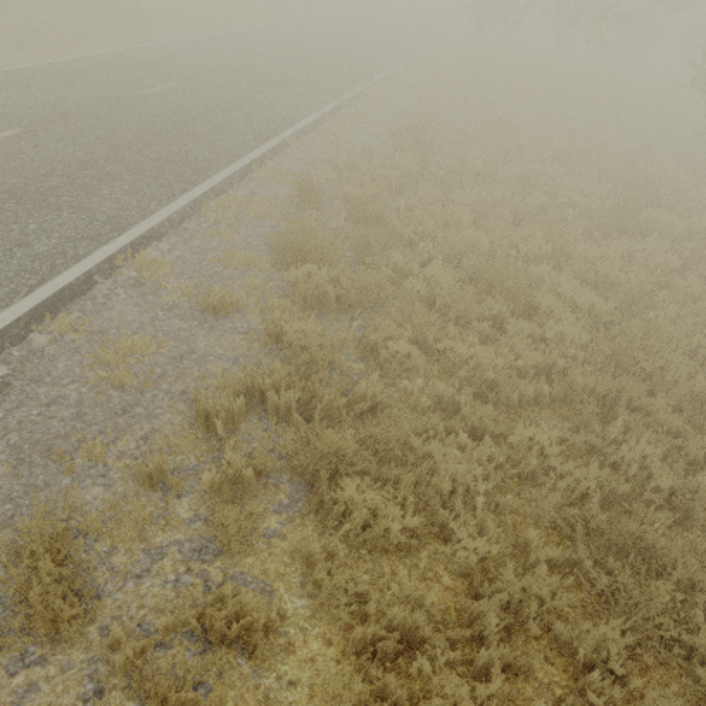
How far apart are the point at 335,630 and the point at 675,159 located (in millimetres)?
17337

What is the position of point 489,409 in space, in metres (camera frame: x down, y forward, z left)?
(0.60, 5.56, -1.38)

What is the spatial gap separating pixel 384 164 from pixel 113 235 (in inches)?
247

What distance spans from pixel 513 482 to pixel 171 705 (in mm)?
3622

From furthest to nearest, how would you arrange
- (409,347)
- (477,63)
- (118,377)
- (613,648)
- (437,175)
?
(477,63), (437,175), (409,347), (118,377), (613,648)

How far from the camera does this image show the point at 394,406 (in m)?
5.99

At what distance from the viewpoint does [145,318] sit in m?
6.49

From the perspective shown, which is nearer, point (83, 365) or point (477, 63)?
point (83, 365)

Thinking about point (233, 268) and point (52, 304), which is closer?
point (52, 304)

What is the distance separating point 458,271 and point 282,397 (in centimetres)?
471

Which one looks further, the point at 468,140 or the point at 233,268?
the point at 468,140

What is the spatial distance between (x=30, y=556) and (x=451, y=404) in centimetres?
414

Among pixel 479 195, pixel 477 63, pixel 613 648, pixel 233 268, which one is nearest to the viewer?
pixel 613 648

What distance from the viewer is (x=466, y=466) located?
15.2 feet

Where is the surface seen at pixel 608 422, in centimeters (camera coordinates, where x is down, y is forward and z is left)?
(82, 630, -294)

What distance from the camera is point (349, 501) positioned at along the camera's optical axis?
426 cm

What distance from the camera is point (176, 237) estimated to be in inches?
326

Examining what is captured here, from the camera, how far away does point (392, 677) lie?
333 cm

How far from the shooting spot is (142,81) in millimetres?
14693

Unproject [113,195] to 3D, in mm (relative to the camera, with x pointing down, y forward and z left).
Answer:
(-2328, 8724, 3640)

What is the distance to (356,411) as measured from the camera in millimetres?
5505

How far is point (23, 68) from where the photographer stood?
1455 cm
